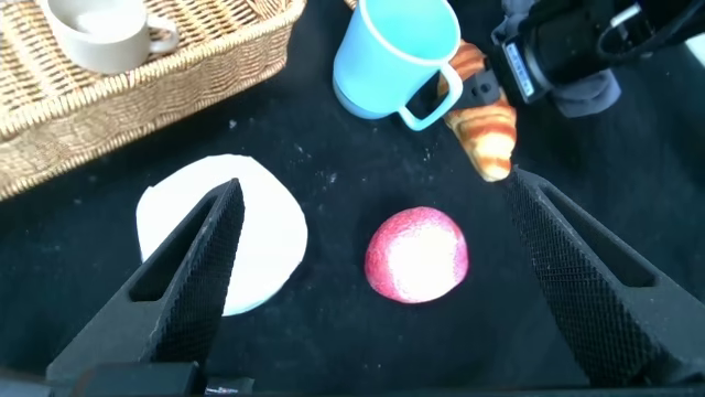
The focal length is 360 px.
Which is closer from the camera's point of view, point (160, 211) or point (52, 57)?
point (160, 211)

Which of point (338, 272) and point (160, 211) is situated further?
point (338, 272)

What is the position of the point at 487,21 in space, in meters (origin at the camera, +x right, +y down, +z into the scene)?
(0.169, -0.209, 0.421)

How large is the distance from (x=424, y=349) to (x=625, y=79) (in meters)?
0.473

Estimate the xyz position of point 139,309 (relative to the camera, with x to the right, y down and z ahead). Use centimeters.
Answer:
(-4.1, 2.2, 6.9)

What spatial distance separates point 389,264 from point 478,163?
15.8cm

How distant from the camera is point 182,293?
75 millimetres

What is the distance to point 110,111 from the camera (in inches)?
8.32

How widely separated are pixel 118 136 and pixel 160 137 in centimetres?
2.8

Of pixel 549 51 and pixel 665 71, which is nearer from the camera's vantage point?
pixel 549 51

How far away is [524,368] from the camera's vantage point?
0.295 meters

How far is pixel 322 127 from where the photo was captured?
304mm

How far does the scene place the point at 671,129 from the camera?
48.1 cm

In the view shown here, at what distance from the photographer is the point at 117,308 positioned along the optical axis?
7.0 cm

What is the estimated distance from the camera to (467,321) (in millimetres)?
291

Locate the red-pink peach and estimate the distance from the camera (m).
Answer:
[416, 256], 0.233 m

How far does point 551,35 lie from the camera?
0.878 ft
